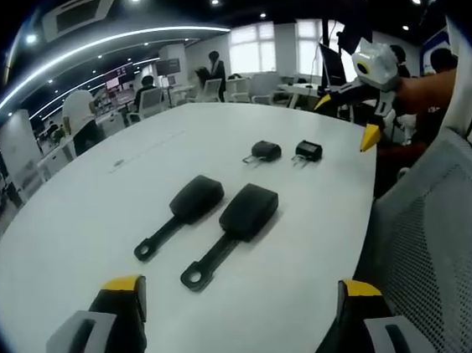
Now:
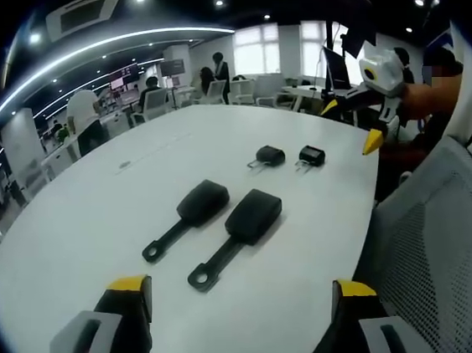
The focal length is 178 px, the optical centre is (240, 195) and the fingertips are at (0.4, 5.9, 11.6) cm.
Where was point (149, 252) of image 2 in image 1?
[141, 250]
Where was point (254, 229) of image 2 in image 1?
[250, 224]
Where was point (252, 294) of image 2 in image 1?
[249, 293]
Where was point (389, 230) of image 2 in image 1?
[389, 225]
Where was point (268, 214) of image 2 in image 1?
[264, 209]
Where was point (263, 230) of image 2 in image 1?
[259, 226]
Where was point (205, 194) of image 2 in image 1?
[199, 190]
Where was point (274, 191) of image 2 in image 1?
[270, 186]
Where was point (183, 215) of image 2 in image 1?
[176, 212]
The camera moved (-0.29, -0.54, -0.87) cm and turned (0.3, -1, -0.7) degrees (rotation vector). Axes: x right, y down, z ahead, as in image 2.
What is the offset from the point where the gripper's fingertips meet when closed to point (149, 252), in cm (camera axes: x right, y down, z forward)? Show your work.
Same point in image 1: (141, 250)
Lens distortion: too large to triangulate
Depth ≈ 21.4 cm
Right of the camera ≈ -12.5 cm
Down from the camera ≈ 7.9 cm
Offset = (right, down, depth) − fingertips = (-12.5, 7.9, 21.4) − (0.4, 5.9, 11.6) = (-12.9, 2.0, 9.8) cm
Would closing now pinch that exact spot? no
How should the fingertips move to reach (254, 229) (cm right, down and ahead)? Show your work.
Same point in image 1: (250, 224)
Lens distortion: small
Corrected for the turn = (250, 224) rotated by (-0.3, 1, 0.7) degrees = (253, 225)
Parallax in y = 225 − 229 = -4 px, too small to triangulate
Depth ≈ 21.2 cm
Right of the camera = (x − centre x) × depth ÷ focal length = (254 − 240) × 21.2 ÷ 178 = 1.7 cm
Down from the camera = (y − centre y) × depth ÷ focal length = (229 − 195) × 21.2 ÷ 178 = 4.0 cm
Offset = (right, down, depth) − fingertips = (1.7, 4.0, 21.2) − (0.4, 5.9, 11.6) = (1.3, -1.9, 9.6) cm
Would closing now pinch that exact spot? no
